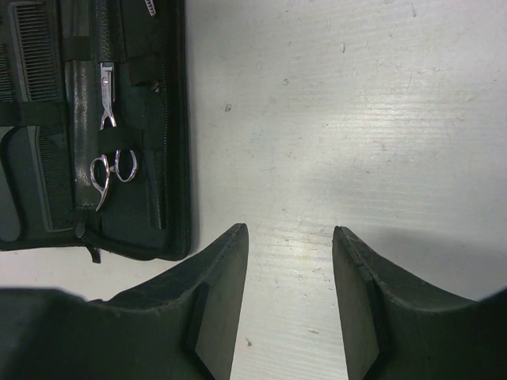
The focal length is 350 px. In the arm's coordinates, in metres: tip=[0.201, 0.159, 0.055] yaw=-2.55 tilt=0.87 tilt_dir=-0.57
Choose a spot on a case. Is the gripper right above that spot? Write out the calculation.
Case: pixel (173, 158)
Going straight down, the gripper lands at: (330, 213)
Offset right in the picture ≈ -0.108 m
Offset up in the picture ≈ 0.031 m
Picture right, in the arm's axes = (cos(yaw), sin(yaw)) = (cos(-2.55), sin(-2.55)) = (-0.830, -0.558)
Picture up, in the arm's axes = (-sin(yaw), cos(yaw)) = (0.558, -0.830)
Move = offset right × picture right + offset up × picture up = -0.108 × (-0.830, -0.558) + 0.031 × (0.558, -0.830) = (0.107, 0.035) m
Target = tip + move = (0.201, 0.159) + (0.107, 0.035) = (0.308, 0.194) m
Length of the move = √(0.107² + 0.035²) = 0.113 m
Lined up (within 0.02 m)? 0.113 ≥ 0.02, so no
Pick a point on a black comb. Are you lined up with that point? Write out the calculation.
Black comb: pixel (41, 74)
Going straight down, the gripper lands at: (330, 213)
Offset right in the picture ≈ -0.235 m
Offset up in the picture ≈ 0.097 m
Picture right, in the arm's axes = (cos(yaw), sin(yaw)) = (cos(-2.55), sin(-2.55)) = (-0.830, -0.558)
Picture up, in the arm's axes = (-sin(yaw), cos(yaw)) = (0.558, -0.830)
Move = offset right × picture right + offset up × picture up = -0.235 × (-0.830, -0.558) + 0.097 × (0.558, -0.830) = (0.249, 0.051) m
Target = tip + move = (0.201, 0.159) + (0.249, 0.051) = (0.450, 0.210) m
Length of the move = √(0.249² + 0.051²) = 0.254 m
Lined up (within 0.02 m)? 0.254 ≥ 0.02, so no
